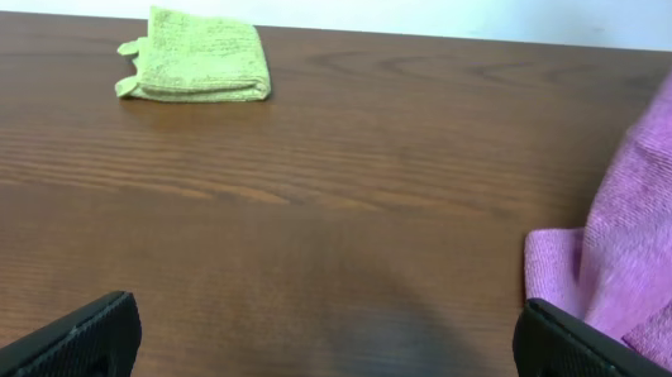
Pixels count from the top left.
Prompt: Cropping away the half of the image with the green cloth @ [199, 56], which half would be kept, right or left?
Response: right

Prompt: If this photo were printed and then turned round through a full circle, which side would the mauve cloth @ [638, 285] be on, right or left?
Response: right

